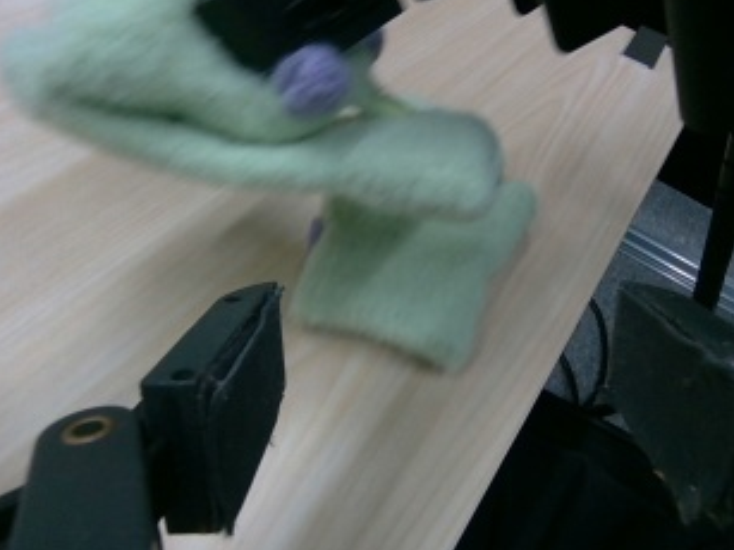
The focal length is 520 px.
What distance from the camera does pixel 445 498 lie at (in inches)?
5.85

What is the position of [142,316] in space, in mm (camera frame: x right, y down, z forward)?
(-71, 13, 171)

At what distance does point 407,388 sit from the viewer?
6.59 inches

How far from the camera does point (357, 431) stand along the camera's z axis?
0.157 metres

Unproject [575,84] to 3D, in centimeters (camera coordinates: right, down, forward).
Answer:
(11.5, -10.6, 27.9)

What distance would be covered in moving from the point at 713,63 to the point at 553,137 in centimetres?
12.1

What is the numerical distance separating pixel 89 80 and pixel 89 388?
85 millimetres

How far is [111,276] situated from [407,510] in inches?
4.76

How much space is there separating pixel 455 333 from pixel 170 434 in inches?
4.62

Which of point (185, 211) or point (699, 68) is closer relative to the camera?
point (699, 68)

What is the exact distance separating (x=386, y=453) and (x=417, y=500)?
1.6 centimetres

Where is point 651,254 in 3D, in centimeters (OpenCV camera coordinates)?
(68.2, -4.9, 119.2)

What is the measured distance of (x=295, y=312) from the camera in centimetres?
17.7

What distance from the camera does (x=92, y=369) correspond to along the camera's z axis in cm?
15.9

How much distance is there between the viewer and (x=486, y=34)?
30.0 centimetres

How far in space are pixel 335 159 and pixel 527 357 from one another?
10.1cm

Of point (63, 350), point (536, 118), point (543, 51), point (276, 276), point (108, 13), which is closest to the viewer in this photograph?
point (108, 13)

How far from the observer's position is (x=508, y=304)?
19.1cm

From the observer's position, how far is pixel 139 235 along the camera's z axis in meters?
0.189

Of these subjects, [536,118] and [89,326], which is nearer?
[89,326]

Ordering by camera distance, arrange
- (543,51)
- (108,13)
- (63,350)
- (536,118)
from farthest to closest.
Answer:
(543,51) > (536,118) > (63,350) > (108,13)

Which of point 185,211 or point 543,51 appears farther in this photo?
point 543,51

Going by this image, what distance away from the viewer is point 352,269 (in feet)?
0.591
